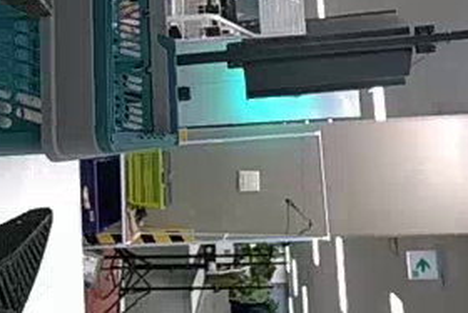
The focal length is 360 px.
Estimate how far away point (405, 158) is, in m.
2.143
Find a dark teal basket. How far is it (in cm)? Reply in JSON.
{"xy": [69, 94], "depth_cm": 29.8}
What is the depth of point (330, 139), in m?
2.210
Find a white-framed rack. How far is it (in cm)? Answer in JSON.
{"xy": [321, 188], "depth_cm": 216.4}
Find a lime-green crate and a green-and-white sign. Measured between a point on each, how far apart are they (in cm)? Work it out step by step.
Lime-green crate: at (147, 179), depth ~ 203.7 cm
Green-and-white sign: at (423, 265), depth ~ 293.7 cm
Gap across the image ~ 229.4 cm
Depth gap = 293.7 - 203.7 = 90.0 cm
Distance = sqrt(gap across the image**2 + depth gap**2) = sqrt(229.4**2 + 90.0**2) = 246.4 cm
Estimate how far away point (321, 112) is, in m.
2.254
